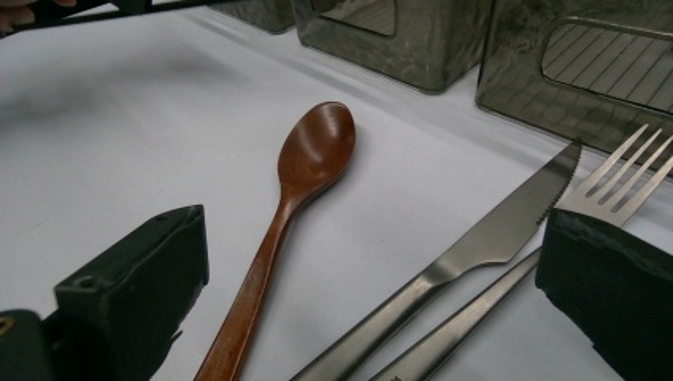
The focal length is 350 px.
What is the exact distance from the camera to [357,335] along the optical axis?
13.0 centimetres

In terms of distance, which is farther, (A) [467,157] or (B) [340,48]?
(B) [340,48]

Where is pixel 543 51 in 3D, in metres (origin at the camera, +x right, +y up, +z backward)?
(0.104, 0.069, -0.171)

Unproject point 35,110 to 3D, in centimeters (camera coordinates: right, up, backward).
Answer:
(-25.9, 6.9, -29.5)

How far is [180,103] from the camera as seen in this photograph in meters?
0.268

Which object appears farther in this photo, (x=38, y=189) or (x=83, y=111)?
(x=83, y=111)

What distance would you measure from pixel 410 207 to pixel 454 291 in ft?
0.152

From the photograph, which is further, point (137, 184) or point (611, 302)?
point (137, 184)

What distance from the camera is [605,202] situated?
0.155 metres

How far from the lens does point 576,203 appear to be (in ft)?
0.514

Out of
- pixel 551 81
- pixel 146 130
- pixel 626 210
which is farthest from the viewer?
pixel 146 130

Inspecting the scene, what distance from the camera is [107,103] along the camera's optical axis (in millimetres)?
286

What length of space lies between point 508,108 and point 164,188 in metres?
0.210

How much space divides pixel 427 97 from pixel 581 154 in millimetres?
93

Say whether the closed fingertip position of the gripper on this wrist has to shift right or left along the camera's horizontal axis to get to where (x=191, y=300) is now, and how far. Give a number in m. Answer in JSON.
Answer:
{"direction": "left", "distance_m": 0.041}

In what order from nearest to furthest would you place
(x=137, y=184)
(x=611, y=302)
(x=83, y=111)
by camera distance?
(x=611, y=302), (x=137, y=184), (x=83, y=111)

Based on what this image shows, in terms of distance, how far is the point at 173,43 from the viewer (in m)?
0.350

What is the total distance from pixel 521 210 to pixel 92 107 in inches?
12.78

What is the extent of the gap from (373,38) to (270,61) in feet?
0.325

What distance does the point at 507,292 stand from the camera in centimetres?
13.4

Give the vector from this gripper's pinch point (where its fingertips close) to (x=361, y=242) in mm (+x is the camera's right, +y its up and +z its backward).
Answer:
(3, -18, -49)

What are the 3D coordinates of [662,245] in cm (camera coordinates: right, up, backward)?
(13.1, -2.2, -13.8)

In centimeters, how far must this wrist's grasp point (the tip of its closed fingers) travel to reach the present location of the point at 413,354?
5.7

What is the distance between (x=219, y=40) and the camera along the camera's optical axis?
337 millimetres

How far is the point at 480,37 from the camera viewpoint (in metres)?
0.229

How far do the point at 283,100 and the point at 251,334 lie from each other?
0.547 feet

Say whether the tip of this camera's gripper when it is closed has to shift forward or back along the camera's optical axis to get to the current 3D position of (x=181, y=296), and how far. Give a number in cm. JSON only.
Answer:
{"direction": "back", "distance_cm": 4.1}
